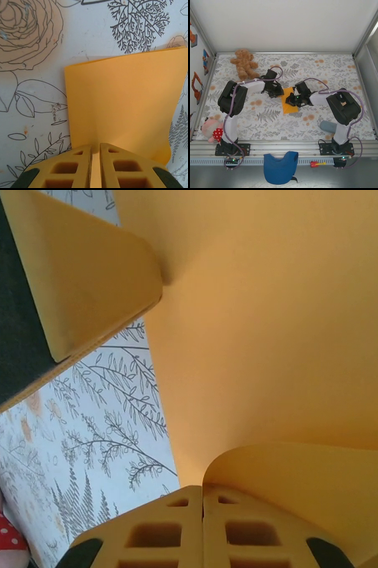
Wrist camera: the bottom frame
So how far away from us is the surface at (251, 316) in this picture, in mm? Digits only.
79
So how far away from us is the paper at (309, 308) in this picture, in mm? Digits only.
67
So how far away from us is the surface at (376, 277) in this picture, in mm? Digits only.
57
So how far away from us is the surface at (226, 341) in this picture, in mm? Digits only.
87
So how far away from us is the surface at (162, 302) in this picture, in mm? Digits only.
102
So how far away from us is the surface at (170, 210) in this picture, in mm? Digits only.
89
